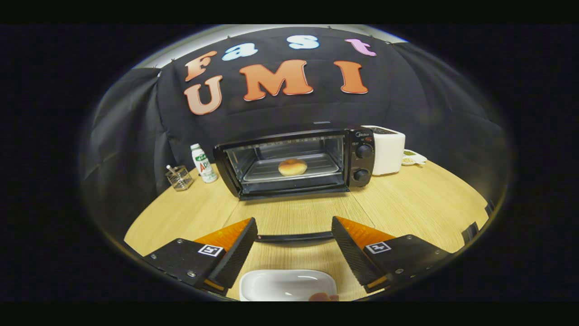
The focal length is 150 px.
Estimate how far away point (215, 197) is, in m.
0.439
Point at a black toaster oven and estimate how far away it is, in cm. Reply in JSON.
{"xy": [357, 159], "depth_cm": 30.6}
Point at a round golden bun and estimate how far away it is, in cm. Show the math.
Pixel: (292, 167)
Endpoints: (278, 168), (307, 166)
Apparent size = sqrt((307 - 278)^2 + (168 - 166)^2) = 29 px
Actual size ≈ 7.3 cm
Distance = focal length * actual size / apparent size = 150 * 7.3 / 29 = 37.8 cm
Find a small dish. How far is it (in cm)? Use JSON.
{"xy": [414, 157], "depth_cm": 45.8}
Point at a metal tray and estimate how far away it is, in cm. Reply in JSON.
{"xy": [267, 171], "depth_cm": 40.4}
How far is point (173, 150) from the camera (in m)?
0.801
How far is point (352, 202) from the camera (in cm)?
32.5
